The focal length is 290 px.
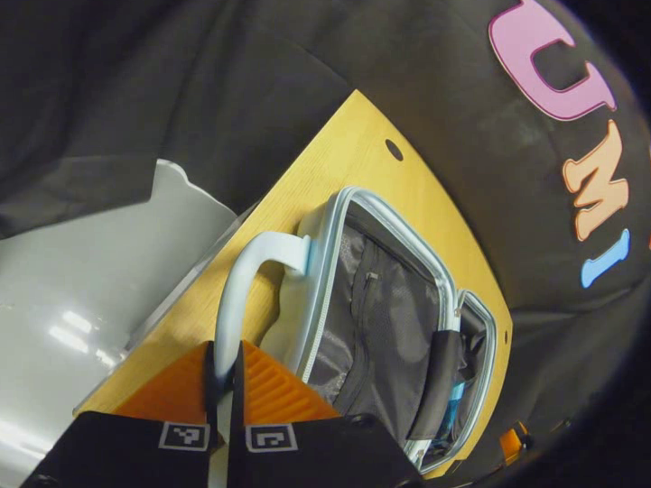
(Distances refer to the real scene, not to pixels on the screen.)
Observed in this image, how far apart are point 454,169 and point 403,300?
0.522 m

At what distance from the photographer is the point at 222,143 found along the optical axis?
75.5 cm

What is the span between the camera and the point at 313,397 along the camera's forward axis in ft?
0.318

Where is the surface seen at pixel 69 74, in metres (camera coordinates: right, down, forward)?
(-0.364, -0.308, 0.236)

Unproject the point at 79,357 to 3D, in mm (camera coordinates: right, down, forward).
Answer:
(-586, 356, 483)

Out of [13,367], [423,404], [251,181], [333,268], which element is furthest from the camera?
[251,181]

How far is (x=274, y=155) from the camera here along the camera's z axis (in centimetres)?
78.0

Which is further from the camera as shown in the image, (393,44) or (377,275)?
(393,44)

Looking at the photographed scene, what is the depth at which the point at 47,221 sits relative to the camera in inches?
19.49

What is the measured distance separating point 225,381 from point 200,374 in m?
0.016

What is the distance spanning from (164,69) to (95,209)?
500 mm

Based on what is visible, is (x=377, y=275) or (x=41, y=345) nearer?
(x=377, y=275)

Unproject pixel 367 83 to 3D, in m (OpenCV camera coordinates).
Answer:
(0.129, -0.409, 0.576)

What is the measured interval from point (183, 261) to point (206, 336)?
28.66 inches

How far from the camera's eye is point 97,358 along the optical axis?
517 mm

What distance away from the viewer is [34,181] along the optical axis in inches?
14.88

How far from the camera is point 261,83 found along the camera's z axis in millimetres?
594

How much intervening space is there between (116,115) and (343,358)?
0.648 m

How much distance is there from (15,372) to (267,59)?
1095 mm

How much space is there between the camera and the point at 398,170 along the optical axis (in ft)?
1.727

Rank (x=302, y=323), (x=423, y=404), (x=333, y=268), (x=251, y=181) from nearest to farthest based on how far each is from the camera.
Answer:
1. (x=302, y=323)
2. (x=333, y=268)
3. (x=423, y=404)
4. (x=251, y=181)

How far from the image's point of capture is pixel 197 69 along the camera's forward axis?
1.707ft
